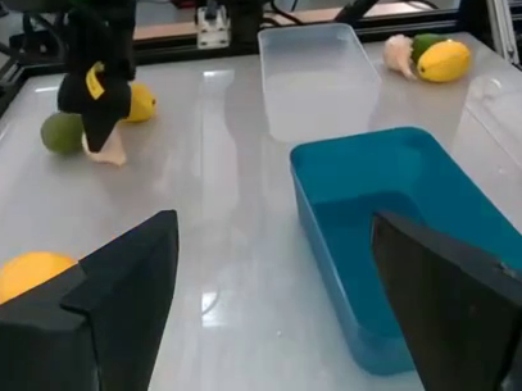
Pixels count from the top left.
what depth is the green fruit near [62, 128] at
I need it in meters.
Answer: Somewhere near 0.478 m.
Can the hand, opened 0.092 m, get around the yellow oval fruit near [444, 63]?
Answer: Yes.
